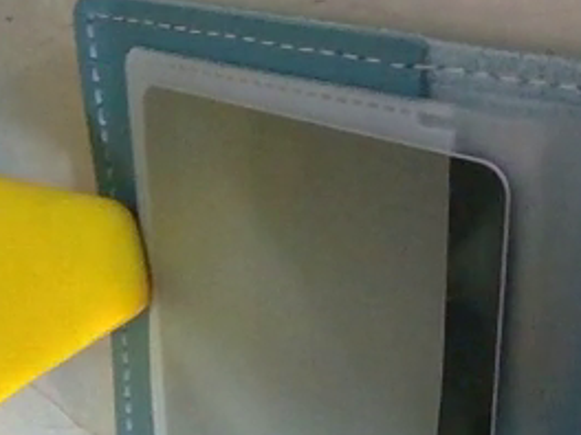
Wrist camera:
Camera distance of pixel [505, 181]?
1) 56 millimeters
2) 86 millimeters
2) 86 millimeters
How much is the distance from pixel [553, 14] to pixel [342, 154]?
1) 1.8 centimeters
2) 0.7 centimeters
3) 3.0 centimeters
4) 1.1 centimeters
3) 3.0 centimeters
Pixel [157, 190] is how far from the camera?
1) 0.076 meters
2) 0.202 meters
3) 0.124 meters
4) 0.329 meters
3) 0.124 meters
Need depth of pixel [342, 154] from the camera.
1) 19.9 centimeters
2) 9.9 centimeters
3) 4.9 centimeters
2) 9.9 centimeters
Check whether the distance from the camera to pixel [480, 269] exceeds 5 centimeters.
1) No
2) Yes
2) Yes
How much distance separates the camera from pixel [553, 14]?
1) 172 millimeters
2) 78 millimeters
2) 78 millimeters
